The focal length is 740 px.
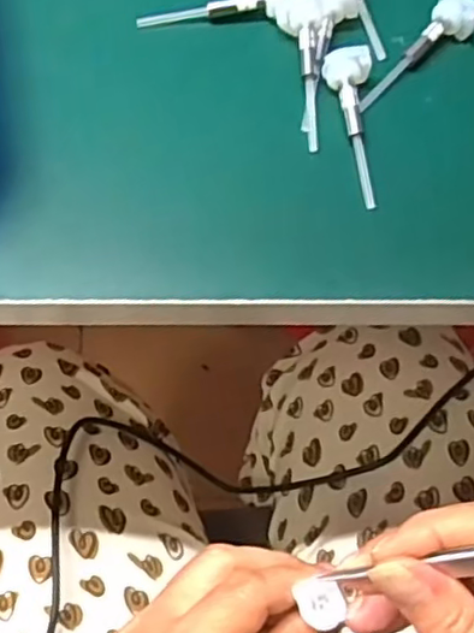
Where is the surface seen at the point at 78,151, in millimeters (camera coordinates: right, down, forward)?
(-64, -66, 296)

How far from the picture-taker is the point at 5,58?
1.020 feet

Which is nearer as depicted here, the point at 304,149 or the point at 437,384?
the point at 304,149

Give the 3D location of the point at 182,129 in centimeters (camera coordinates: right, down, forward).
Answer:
(-2.3, -7.5, 30.4)

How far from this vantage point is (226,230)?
0.935 ft

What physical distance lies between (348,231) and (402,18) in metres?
0.107

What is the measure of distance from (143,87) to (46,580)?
0.287 metres

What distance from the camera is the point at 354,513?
48.4 centimetres

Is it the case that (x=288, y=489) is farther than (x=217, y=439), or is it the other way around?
(x=217, y=439)

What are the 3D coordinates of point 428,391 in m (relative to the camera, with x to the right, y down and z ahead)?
(0.134, 0.054, 0.534)

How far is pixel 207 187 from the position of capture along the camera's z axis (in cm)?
29.3

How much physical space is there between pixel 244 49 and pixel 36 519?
30.3cm

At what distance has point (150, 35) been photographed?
0.322 metres

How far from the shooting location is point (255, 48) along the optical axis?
319mm

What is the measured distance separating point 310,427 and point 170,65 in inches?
12.04

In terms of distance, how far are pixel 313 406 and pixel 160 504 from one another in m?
0.139

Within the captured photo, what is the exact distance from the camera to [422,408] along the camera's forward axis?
0.523 meters

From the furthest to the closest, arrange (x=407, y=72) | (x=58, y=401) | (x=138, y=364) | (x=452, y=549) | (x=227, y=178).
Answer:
(x=138, y=364)
(x=58, y=401)
(x=407, y=72)
(x=227, y=178)
(x=452, y=549)

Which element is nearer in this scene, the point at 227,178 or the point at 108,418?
the point at 227,178

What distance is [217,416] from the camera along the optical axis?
102.8cm

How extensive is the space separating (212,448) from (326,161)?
772 mm

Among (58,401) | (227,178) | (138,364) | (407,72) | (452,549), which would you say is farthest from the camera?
(138,364)

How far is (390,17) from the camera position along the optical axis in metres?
0.334
